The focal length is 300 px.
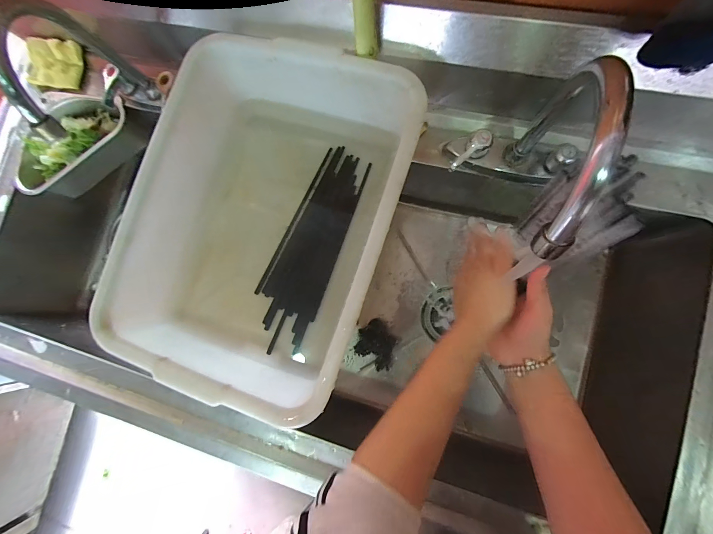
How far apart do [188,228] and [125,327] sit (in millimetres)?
146

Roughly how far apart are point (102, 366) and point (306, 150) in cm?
44.7

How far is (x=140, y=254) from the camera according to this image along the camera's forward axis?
15.06 inches

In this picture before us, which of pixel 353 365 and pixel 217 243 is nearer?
pixel 217 243

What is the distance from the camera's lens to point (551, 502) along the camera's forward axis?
0.294 m

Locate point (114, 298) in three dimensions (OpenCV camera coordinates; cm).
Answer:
(-28.9, 3.8, 35.8)

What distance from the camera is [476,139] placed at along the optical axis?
14.48 inches

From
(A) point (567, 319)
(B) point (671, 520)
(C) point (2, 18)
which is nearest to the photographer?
(C) point (2, 18)

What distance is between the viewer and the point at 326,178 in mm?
428

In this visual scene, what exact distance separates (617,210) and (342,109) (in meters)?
0.339

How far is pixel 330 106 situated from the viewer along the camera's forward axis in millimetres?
417

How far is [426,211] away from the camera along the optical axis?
57.4 centimetres

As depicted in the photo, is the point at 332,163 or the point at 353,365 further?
the point at 353,365

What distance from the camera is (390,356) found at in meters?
0.567

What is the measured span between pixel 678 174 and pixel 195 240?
636 millimetres

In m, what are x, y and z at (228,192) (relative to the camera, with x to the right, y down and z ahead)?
(-0.188, -0.111, 0.441)

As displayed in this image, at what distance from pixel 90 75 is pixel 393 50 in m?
0.540

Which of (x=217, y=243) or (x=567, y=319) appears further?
(x=567, y=319)

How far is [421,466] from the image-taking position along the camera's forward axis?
282mm

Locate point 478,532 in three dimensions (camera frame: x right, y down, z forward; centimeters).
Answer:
(14.8, 32.3, 36.4)

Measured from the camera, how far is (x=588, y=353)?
52.0cm

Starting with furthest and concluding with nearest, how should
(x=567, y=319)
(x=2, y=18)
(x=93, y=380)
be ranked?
(x=567, y=319)
(x=93, y=380)
(x=2, y=18)

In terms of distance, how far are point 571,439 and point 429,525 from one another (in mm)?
205
